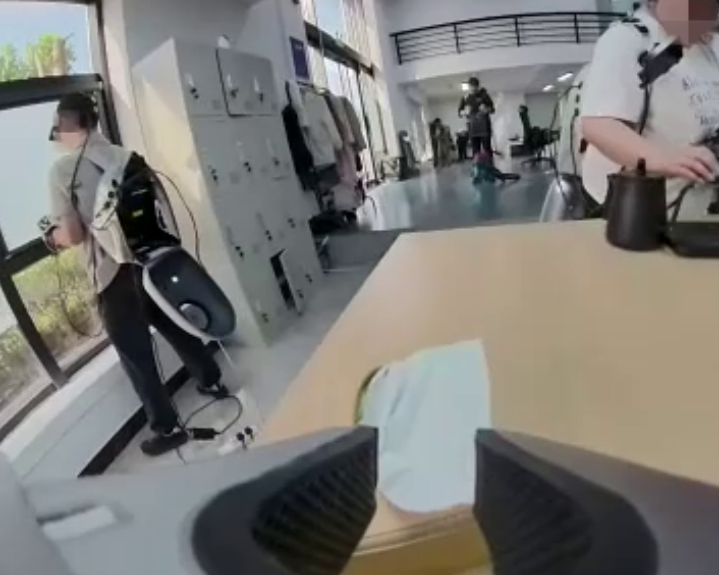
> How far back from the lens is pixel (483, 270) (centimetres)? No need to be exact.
It's 55 centimetres away.
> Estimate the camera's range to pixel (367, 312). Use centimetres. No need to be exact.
52 centimetres or so.
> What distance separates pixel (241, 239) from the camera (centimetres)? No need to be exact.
Around 181 centimetres.
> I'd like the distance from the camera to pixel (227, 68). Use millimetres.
It's about 1603 millimetres away.
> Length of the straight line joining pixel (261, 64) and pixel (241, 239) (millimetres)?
Straight line: 1256 millimetres.
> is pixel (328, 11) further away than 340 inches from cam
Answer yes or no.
no
